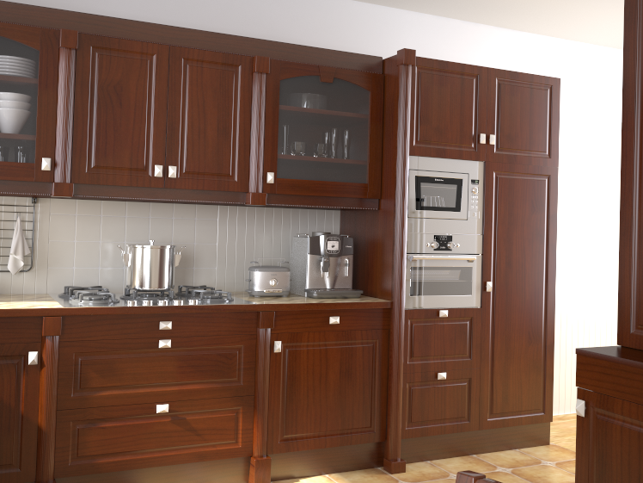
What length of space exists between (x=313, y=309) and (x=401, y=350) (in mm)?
507

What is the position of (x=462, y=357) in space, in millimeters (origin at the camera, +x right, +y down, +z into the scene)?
(724, 597, 3924)

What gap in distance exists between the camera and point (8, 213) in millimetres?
3508

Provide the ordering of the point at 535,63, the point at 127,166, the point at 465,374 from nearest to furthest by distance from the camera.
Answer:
the point at 127,166 < the point at 465,374 < the point at 535,63

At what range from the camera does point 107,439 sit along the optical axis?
3.16 metres

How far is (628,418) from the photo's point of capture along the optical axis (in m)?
2.25

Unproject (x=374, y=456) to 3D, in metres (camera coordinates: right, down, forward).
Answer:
(0.26, 1.04, 3.73)

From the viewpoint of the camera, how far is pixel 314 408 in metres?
3.56

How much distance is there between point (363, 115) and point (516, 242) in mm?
1085

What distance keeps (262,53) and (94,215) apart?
1118 mm

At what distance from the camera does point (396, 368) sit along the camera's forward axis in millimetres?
3666

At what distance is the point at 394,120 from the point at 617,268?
233 cm

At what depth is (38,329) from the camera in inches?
119

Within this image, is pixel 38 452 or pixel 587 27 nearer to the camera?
pixel 38 452

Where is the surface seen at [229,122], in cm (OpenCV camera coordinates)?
(-42, -54, 347)

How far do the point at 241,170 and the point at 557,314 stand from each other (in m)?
2.52

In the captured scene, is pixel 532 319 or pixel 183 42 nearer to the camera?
pixel 183 42

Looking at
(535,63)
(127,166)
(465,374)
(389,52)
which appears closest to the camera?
(127,166)

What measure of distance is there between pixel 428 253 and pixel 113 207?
61.9 inches

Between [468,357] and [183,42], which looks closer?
[183,42]

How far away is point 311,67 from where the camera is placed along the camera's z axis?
11.9ft

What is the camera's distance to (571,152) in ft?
16.2

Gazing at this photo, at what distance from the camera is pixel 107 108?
323 centimetres
